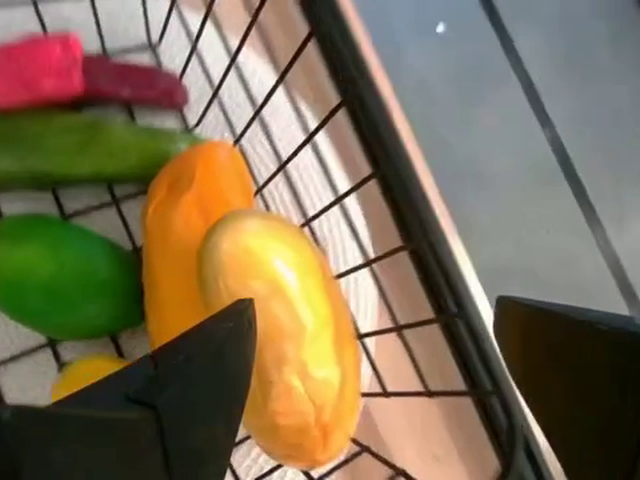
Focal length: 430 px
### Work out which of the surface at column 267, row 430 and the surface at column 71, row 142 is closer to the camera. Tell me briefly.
the surface at column 267, row 430

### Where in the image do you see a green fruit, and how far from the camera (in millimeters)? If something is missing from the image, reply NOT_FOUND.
column 62, row 278, 179mm

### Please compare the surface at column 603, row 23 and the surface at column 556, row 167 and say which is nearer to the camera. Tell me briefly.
The nearer one is the surface at column 556, row 167.

